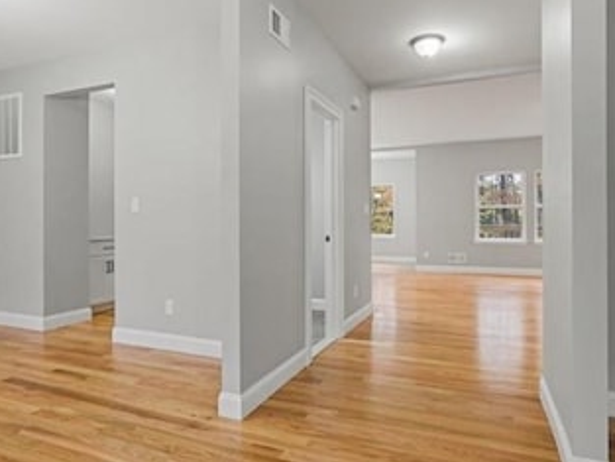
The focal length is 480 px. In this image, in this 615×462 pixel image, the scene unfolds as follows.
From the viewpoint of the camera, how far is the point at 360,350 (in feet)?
13.6

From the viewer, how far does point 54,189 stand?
486 cm

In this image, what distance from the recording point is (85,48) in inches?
173

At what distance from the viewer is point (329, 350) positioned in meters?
4.15

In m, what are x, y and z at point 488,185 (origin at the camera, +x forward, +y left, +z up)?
(9.97, -3.71, 0.95)

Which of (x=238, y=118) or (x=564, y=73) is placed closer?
(x=564, y=73)

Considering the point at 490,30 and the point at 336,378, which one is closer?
the point at 336,378

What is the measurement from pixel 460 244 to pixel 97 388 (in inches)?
332

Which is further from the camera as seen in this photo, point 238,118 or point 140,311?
point 140,311

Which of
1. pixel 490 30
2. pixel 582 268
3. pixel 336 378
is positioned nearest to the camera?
pixel 582 268

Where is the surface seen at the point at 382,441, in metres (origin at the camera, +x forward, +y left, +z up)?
(2.45, -0.37, -1.06)

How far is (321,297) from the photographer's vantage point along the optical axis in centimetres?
608

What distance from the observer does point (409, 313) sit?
580cm

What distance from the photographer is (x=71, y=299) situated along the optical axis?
509 cm

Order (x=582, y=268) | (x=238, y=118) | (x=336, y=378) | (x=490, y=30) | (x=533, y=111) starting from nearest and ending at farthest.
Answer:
(x=582, y=268) → (x=238, y=118) → (x=336, y=378) → (x=490, y=30) → (x=533, y=111)

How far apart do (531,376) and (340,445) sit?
5.88 feet

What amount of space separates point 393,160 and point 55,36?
357 inches

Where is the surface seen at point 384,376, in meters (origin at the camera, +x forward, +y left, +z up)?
(3.48, -0.54, -1.05)

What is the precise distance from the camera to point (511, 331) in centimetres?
487

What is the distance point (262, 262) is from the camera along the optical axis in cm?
295

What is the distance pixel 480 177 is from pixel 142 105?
7652mm

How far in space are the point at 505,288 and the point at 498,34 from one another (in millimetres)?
4772

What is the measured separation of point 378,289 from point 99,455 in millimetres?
5918
